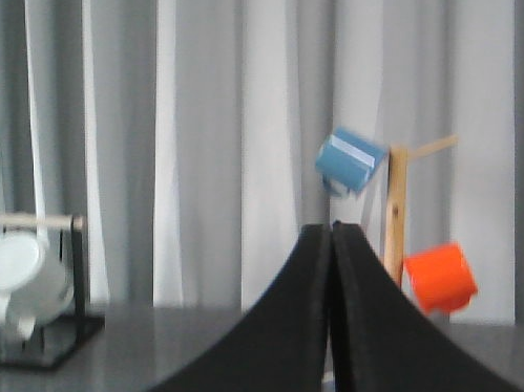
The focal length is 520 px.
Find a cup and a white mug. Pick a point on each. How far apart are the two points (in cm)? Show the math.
Cup: pixel (439, 271), depth ~ 59.4 cm
White mug: pixel (35, 289), depth ~ 58.8 cm
Gap in the image plane ~ 45.8 cm
Depth gap = 59.4 - 58.8 = 0.6 cm
Total distance = sqrt(gap in the image plane**2 + depth gap**2) = sqrt(45.8**2 + 0.6**2) = 45.8 cm
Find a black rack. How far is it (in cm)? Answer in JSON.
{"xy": [61, 338], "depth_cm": 69.2}
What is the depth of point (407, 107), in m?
0.754
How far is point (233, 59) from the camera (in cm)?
79.0
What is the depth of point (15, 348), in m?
0.660
